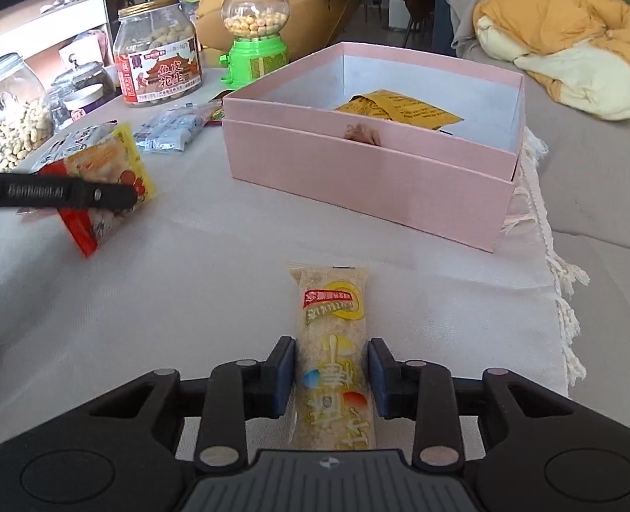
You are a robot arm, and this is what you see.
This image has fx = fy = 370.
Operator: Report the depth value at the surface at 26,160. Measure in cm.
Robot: 35.6cm from the camera.
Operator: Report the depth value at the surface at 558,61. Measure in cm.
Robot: 64.0cm from the camera.
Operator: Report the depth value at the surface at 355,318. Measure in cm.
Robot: 14.2cm from the camera.
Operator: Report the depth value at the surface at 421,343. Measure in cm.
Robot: 17.2cm from the camera.
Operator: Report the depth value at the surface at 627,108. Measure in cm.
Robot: 51.9cm from the camera.
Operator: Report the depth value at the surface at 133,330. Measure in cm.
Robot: 18.4cm from the camera.
